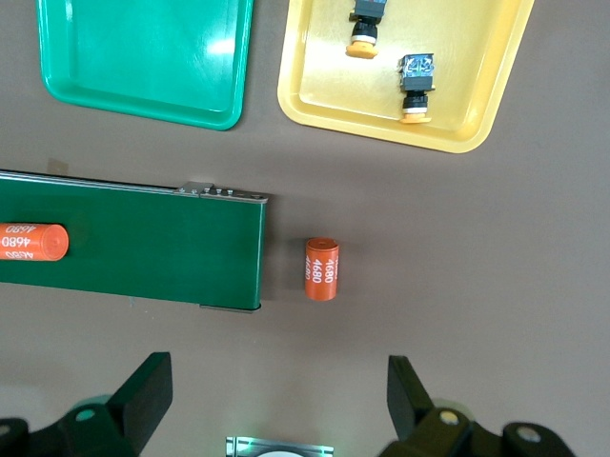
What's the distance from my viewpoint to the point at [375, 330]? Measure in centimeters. About 58.0 centimeters
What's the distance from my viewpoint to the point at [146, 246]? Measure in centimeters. About 47.4 centimeters
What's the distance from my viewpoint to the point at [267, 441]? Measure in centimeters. About 66.8 centimeters
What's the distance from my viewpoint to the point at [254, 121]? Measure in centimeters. About 48.4 centimeters
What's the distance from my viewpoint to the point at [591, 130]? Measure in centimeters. About 46.7 centimeters
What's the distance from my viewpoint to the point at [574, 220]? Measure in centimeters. About 50.6 centimeters
